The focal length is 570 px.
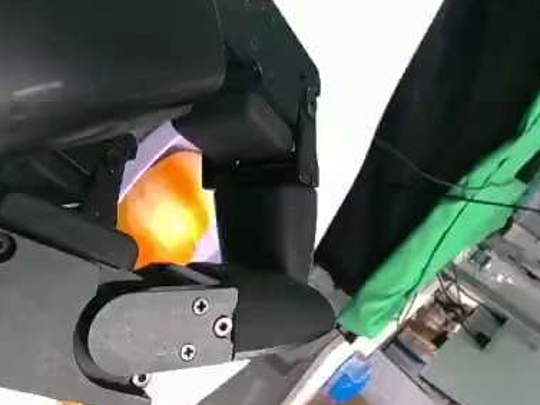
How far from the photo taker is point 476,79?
0.767 m

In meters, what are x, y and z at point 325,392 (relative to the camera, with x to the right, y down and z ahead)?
(0.138, 0.475, 1.383)

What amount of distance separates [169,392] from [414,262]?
0.437 m

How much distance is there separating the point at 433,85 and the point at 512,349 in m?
0.861

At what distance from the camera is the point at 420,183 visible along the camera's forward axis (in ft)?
2.805

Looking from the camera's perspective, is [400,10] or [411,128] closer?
[400,10]

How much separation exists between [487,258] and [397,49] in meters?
1.357

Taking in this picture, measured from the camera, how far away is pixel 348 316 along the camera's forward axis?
981mm

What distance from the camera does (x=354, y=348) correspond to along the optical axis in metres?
1.316

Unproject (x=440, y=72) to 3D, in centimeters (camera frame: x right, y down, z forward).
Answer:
(22.8, -17.5, 78.7)

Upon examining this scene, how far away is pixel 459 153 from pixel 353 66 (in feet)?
1.269

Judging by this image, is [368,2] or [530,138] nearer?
[368,2]

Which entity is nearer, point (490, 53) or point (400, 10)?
point (400, 10)

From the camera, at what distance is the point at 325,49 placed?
1.386 ft

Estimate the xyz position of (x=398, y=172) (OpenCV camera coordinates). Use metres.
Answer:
(0.192, -0.044, 0.866)

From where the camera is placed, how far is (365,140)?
636 millimetres

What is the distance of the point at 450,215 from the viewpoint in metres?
0.850

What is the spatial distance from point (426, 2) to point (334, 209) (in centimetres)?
26.7

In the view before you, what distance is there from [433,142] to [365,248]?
21.4 cm

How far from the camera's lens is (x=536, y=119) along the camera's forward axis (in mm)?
775

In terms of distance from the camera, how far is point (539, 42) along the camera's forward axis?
71.1cm
